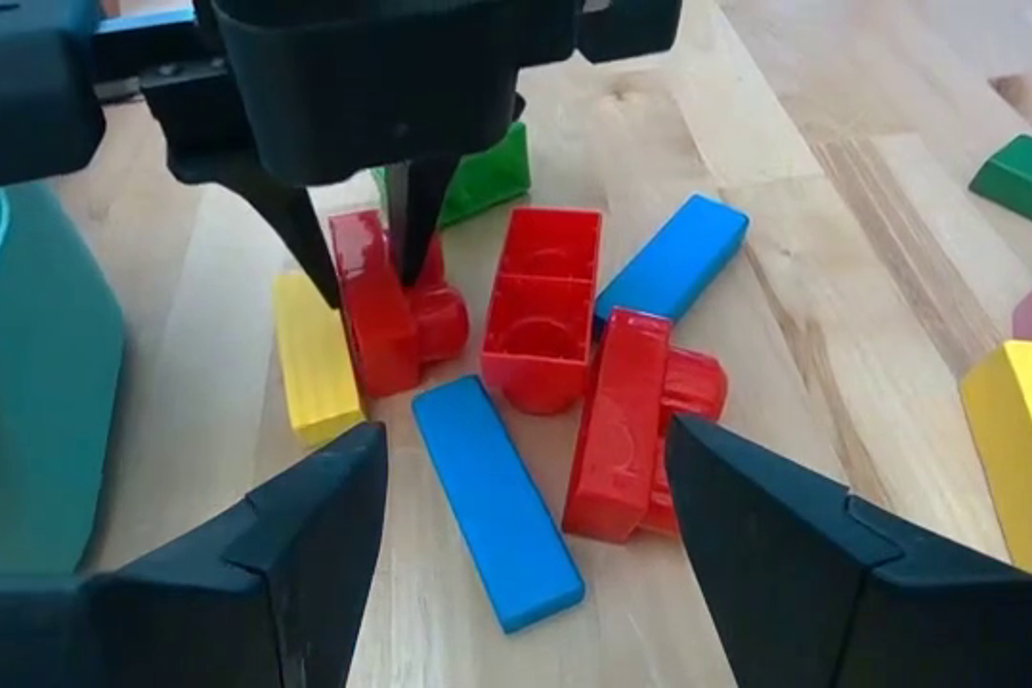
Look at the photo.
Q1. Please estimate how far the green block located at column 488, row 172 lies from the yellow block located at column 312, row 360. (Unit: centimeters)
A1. 11.0cm

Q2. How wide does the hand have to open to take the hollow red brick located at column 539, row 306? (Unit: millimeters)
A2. 31mm

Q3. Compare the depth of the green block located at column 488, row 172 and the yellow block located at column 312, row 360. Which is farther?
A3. the green block

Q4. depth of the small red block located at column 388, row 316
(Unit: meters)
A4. 0.204m

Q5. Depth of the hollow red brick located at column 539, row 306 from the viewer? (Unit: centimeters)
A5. 19.5cm

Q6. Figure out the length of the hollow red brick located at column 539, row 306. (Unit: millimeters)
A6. 69mm

